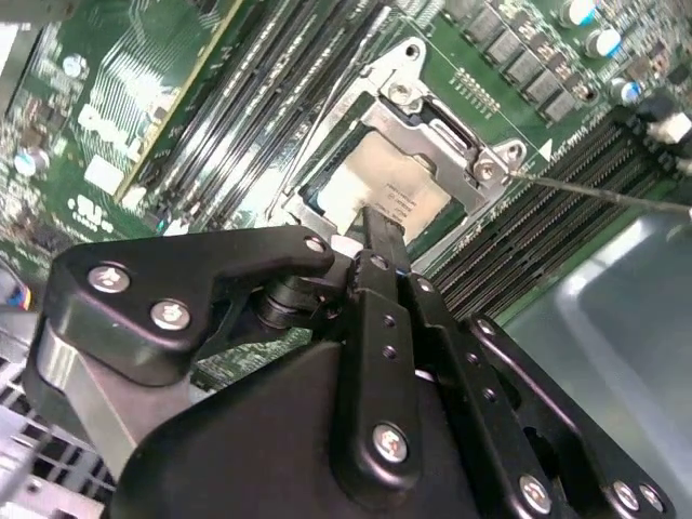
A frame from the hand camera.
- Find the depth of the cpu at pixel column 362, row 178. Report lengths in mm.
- 171 mm
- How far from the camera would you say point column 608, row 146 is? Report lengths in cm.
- 16.7 cm
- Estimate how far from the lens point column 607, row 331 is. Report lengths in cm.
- 16.9 cm
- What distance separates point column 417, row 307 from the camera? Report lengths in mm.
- 119 mm
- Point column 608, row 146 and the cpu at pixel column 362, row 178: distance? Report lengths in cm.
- 9.8 cm
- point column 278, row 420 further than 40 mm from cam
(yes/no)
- yes
